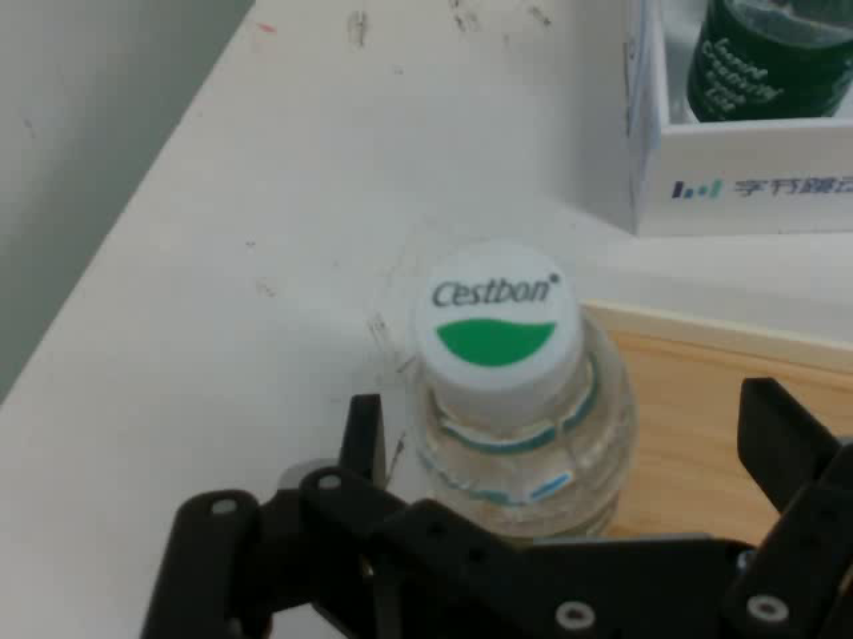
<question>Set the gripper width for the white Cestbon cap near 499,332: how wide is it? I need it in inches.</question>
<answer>Somewhere near 1.2 in.</answer>
